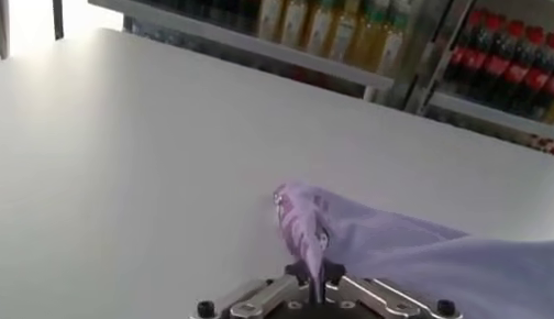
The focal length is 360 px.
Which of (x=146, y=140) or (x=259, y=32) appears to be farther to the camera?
(x=259, y=32)

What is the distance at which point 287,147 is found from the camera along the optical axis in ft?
1.238

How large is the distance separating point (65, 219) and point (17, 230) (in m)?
0.024

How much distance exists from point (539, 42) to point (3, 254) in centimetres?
130.8

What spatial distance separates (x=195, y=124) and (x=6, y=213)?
183mm

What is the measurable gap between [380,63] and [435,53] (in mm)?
165

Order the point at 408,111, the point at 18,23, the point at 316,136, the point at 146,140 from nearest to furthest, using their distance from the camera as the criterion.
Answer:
the point at 146,140
the point at 316,136
the point at 408,111
the point at 18,23

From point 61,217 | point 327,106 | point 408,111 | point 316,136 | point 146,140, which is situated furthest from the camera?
point 408,111

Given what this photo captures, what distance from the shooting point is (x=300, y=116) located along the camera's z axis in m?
0.460

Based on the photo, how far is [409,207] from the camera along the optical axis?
0.344 meters

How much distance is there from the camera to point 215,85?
46.7 centimetres

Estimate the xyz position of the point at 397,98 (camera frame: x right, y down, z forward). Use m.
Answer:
(0.355, -0.179, 1.057)

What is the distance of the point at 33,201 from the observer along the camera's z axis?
22.3 centimetres

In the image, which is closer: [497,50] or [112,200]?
[112,200]

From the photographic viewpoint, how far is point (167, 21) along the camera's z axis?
3.342ft

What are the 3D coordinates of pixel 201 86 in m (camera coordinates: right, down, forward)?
(-0.091, -0.088, 0.451)

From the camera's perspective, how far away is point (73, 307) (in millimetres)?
173

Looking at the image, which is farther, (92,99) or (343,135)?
(343,135)

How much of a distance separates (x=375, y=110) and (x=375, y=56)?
0.572m

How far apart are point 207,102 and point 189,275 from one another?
247mm

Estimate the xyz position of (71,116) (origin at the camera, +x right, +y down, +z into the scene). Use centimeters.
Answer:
(-17.4, -3.6, 31.6)

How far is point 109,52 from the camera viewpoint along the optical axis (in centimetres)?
46.0

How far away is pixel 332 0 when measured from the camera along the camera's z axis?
1.004 metres
